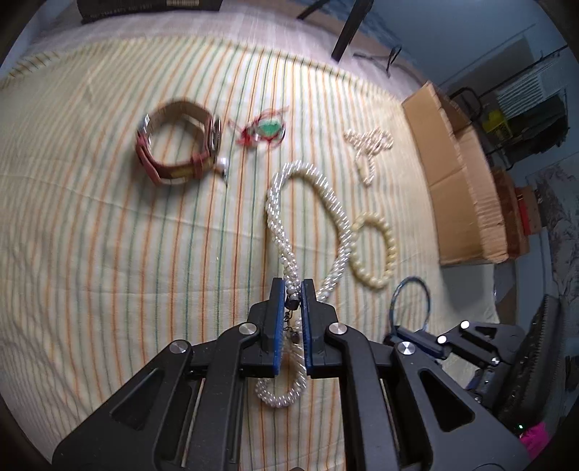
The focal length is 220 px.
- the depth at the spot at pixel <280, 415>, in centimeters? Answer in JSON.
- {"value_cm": 11.5}
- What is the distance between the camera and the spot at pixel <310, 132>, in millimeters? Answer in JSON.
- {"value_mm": 180}
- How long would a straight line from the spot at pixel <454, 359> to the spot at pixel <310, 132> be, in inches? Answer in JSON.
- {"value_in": 13.7}
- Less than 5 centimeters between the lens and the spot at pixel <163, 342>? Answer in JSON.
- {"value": false}
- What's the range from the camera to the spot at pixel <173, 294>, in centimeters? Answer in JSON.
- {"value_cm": 11.0}
